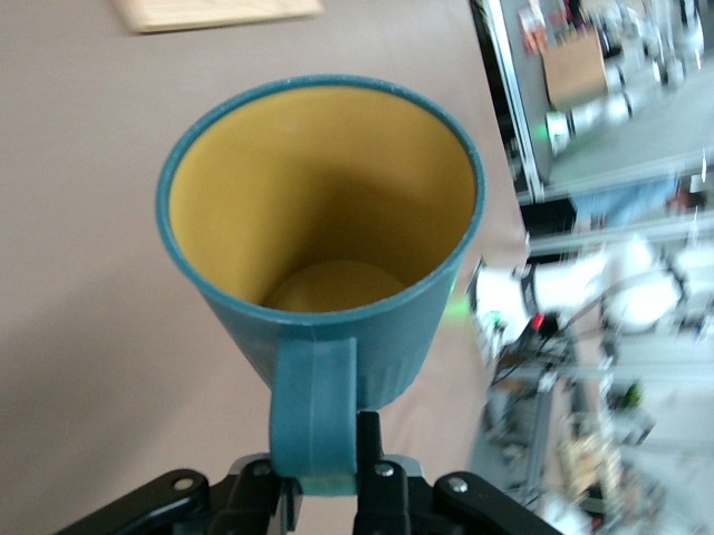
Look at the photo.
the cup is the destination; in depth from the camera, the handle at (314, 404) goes farther
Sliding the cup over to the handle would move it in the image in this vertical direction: down.
